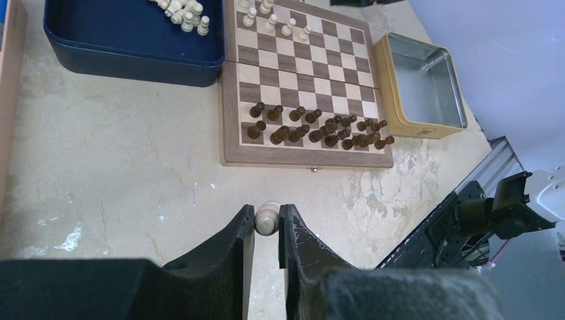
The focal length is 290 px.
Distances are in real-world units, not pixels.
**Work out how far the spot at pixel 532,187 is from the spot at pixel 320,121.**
About 32.4 cm.

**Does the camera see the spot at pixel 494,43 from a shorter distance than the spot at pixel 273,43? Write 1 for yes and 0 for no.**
0

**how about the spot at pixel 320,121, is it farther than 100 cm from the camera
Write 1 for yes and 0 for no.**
0

